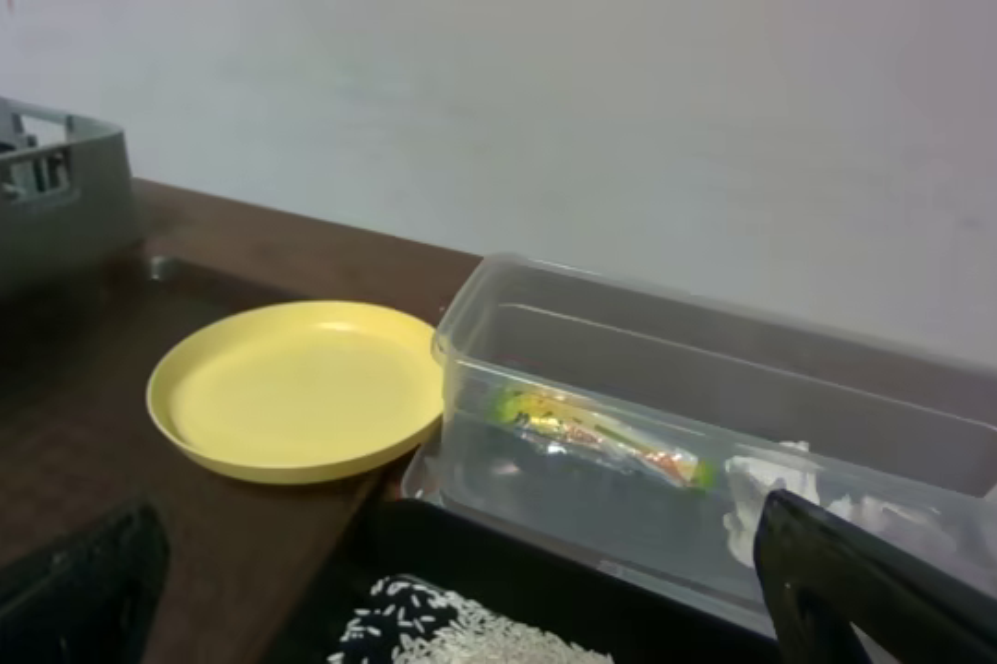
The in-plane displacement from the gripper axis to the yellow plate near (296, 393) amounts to 100mm left and 126mm down.
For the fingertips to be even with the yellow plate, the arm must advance 261mm.
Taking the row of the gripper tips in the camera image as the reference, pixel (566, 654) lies below it.
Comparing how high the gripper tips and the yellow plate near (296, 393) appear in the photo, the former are lower.
